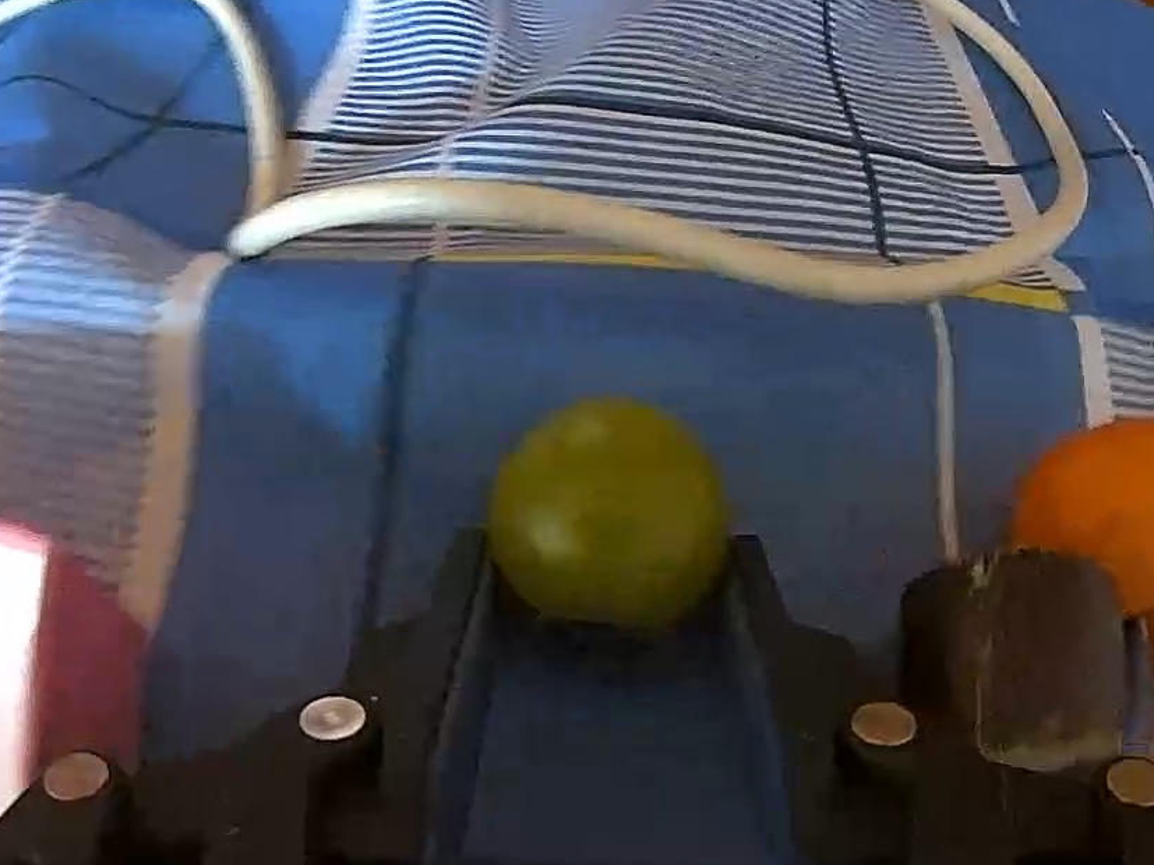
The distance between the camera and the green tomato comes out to 4in.
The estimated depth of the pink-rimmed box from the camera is 3in.
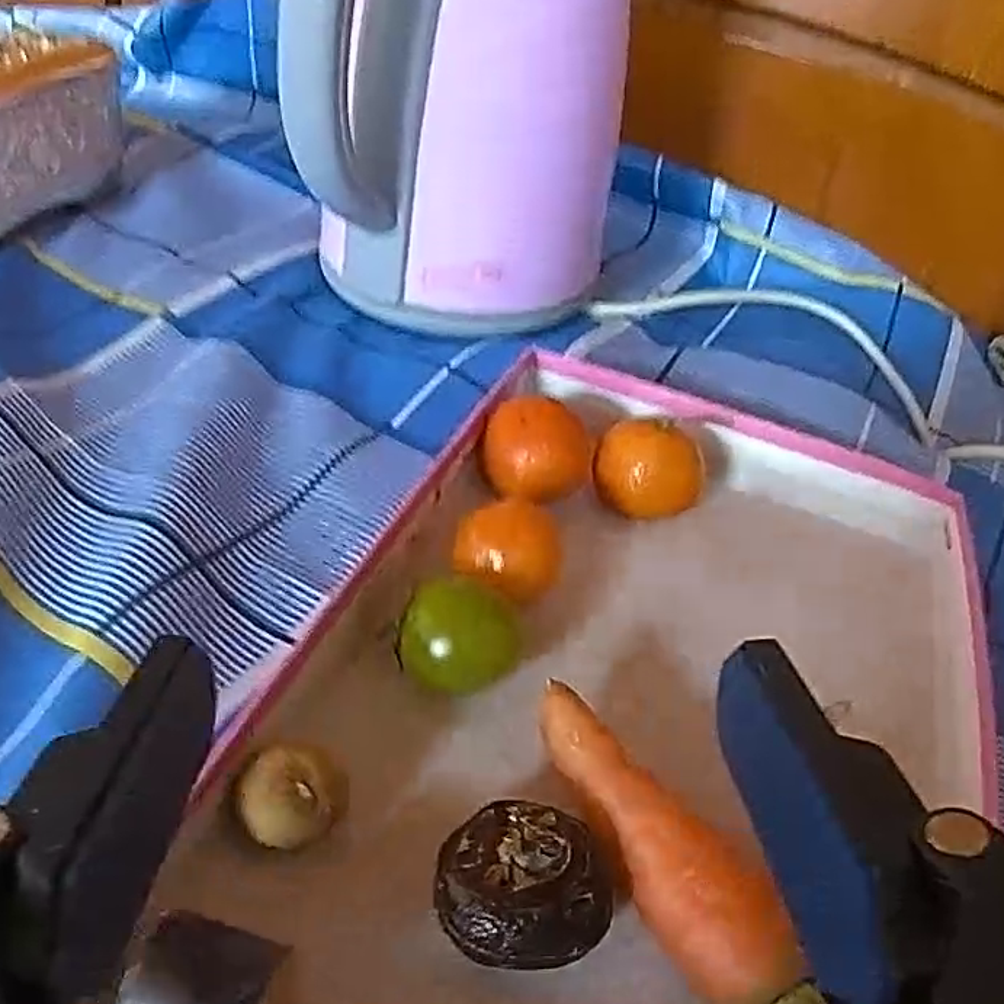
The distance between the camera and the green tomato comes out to 9in.
